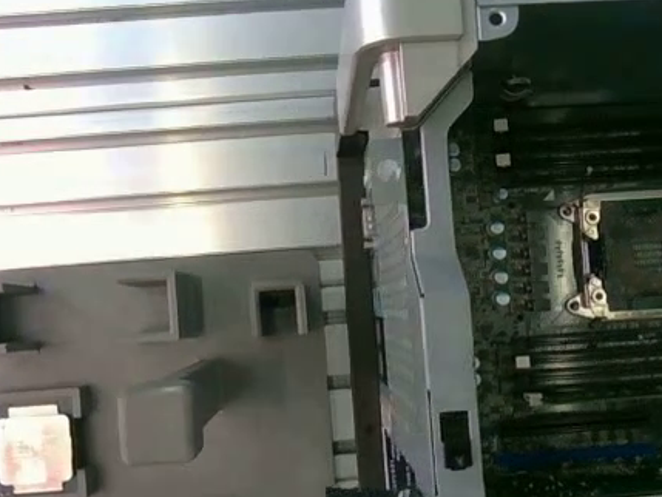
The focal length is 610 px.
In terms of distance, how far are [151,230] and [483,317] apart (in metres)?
0.206

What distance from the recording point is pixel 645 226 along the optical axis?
363mm

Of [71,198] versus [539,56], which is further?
[71,198]

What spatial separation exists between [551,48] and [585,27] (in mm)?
27

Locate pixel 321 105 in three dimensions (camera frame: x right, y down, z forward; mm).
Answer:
(-6, -88, 385)

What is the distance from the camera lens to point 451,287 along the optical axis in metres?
0.209

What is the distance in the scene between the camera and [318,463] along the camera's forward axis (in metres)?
0.360

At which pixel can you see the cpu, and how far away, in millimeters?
[37, 448], 339 millimeters

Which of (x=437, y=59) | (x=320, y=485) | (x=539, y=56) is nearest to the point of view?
(x=437, y=59)

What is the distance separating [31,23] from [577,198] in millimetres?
352

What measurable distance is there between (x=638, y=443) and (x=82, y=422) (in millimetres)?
329

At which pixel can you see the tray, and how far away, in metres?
[250,415], 0.360 metres

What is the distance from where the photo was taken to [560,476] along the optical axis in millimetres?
312

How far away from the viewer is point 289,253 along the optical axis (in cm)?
37.2

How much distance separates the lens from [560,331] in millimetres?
358

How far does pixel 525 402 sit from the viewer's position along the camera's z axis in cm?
35.0

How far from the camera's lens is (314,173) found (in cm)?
38.1

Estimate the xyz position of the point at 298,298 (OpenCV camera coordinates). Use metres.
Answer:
(-0.018, 0.028, 0.331)

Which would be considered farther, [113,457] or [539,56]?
[113,457]
